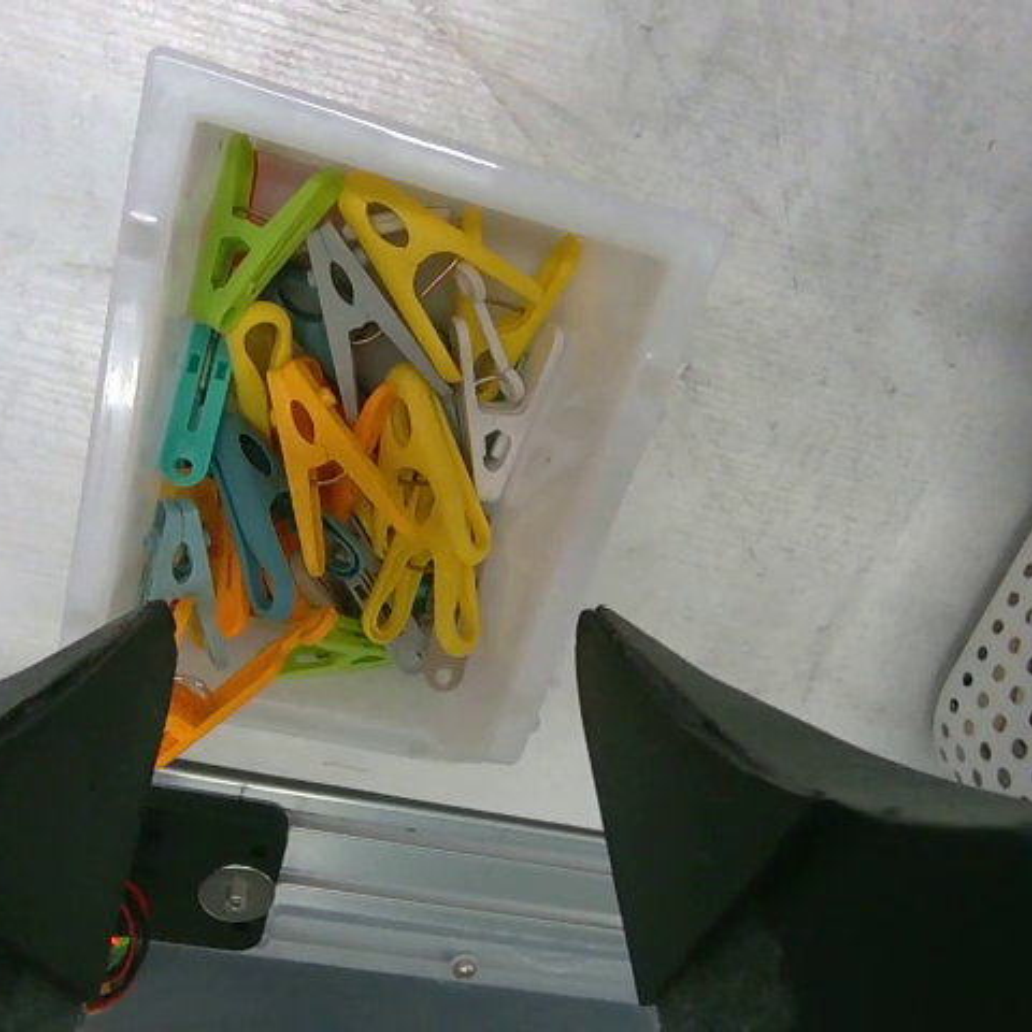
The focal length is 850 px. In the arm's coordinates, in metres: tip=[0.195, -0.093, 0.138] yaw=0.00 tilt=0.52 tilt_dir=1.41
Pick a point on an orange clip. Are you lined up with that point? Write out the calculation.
Orange clip: at (314, 439)
Where the gripper would land: (366, 487)
Offset right in the image ≈ -0.013 m
Offset up in the image ≈ 0.012 m
Image right, in the arm's axes = (cos(yaw), sin(yaw)) = (cos(0.00), sin(0.00)) = (1.000, 0.000)
Image up, in the arm's axes = (-sin(yaw), cos(yaw)) = (0.000, 1.000)
Move = offset right * image right + offset up * image up = -0.013 * (1.000, 0.000) + 0.012 * (0.000, 1.000) = (-0.013, 0.012) m
New position = tip + move = (0.195, -0.093) + (-0.013, 0.012) = (0.182, -0.081) m
Distance to move = sqrt((-0.013)^2 + 0.012^2) = 0.018 m
Lined up (within 0.02 m)? 0.018 < 0.02, so yes
